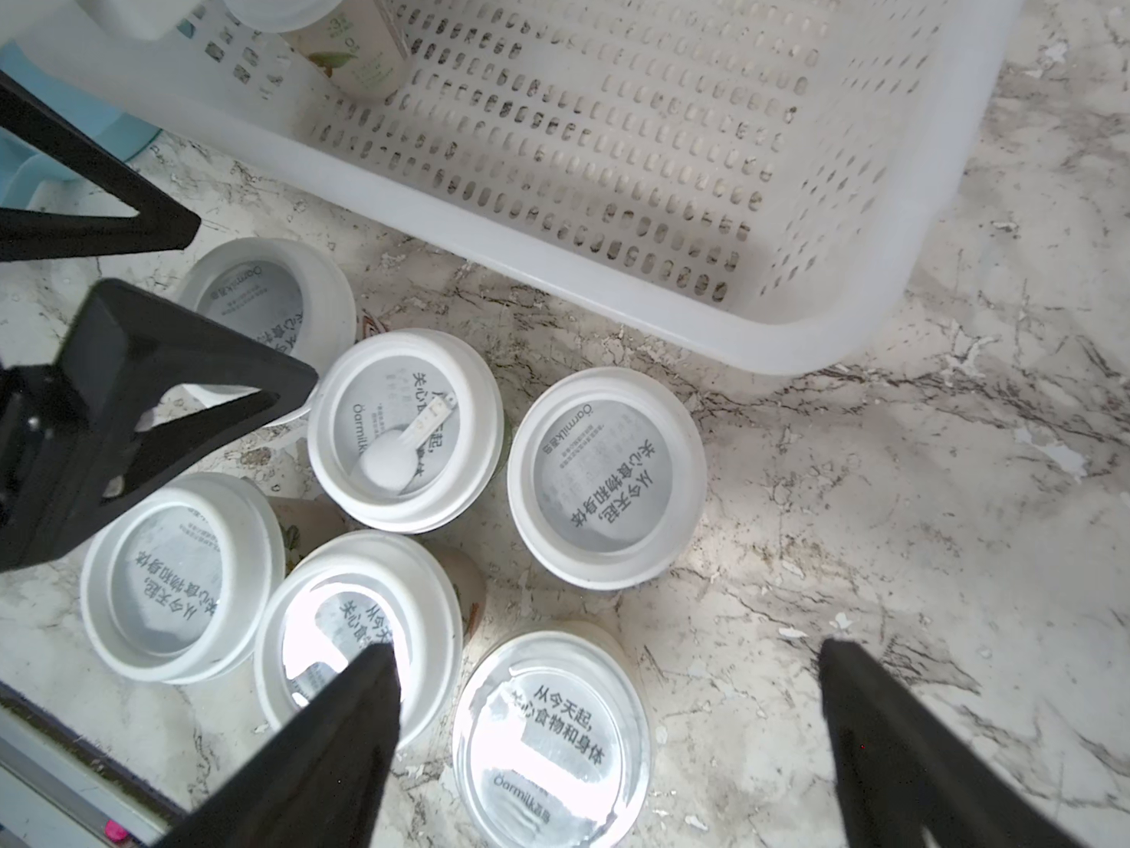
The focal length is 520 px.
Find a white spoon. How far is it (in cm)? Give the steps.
Location: (406, 447)
Endpoints: (372, 482), (446, 404)
Span in the image = √((446 - 372)² + (482 - 404)²) = 108 px
Physical span ≈ 3.8 cm
Depth = focal length × physical span / span in the image = 520 × 3.8 / 108 = 18.3 cm
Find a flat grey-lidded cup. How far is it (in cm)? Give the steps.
Location: (551, 732)
Endpoints: (451, 736), (650, 736)
Span in the image = 650 - 451 = 199 px
Physical span ≈ 6.9 cm
Depth = focal length × physical span / span in the image = 520 × 6.9 / 199 = 18.0 cm
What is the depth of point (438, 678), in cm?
16.9
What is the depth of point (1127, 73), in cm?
25.2
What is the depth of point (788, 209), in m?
0.250
